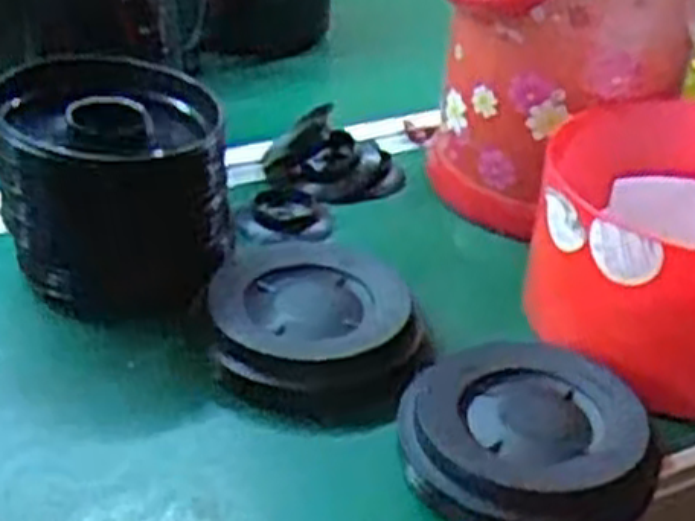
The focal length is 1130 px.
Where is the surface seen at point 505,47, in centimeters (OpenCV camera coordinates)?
(9.6, -12.9, 68.9)

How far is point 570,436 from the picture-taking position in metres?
0.53

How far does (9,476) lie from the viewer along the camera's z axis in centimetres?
52.2

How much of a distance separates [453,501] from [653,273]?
15.1 centimetres

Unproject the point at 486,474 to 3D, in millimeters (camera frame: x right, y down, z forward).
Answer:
(62, 95, 502)

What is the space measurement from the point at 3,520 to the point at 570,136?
0.37 metres

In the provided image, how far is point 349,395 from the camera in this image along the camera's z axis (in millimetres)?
582

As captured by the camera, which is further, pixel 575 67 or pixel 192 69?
pixel 192 69

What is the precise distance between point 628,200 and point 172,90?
0.28 metres

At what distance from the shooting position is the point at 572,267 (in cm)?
59.0

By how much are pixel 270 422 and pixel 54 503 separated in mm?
113

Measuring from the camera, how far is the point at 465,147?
0.74 metres

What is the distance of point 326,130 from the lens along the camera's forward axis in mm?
770

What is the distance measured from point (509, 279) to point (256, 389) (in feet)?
0.77

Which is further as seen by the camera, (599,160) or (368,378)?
(599,160)

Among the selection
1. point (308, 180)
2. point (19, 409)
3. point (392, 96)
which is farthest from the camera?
point (392, 96)

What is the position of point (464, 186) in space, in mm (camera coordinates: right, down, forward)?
(75, -48, 730)

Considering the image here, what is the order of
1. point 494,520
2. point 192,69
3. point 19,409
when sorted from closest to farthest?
point 494,520 < point 19,409 < point 192,69

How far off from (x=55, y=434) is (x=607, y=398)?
10.59 inches

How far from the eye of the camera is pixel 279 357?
0.57 m

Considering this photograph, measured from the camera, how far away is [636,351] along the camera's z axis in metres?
0.59

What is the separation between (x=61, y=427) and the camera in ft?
1.82

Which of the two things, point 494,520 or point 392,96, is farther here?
point 392,96
